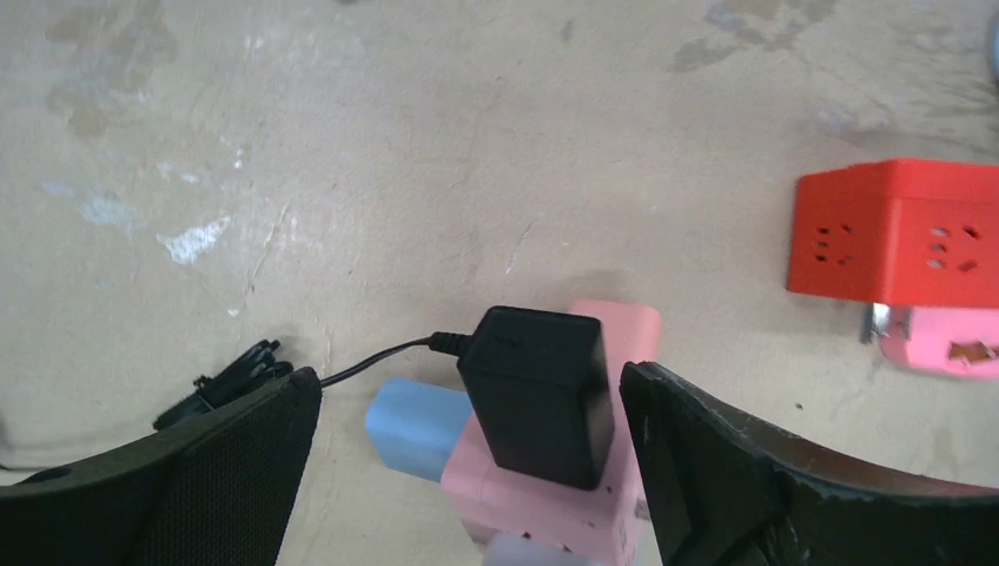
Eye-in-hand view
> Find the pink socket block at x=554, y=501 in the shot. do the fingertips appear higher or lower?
Higher.
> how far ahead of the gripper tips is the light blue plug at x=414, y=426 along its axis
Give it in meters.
0.008 meters.
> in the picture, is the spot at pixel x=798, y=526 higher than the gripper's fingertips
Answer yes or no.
No.
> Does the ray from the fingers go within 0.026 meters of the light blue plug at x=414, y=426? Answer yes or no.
No.
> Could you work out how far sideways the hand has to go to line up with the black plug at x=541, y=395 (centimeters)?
1.6 centimeters to the right.
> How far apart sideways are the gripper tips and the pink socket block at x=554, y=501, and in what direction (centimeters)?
2.2 centimeters to the right.
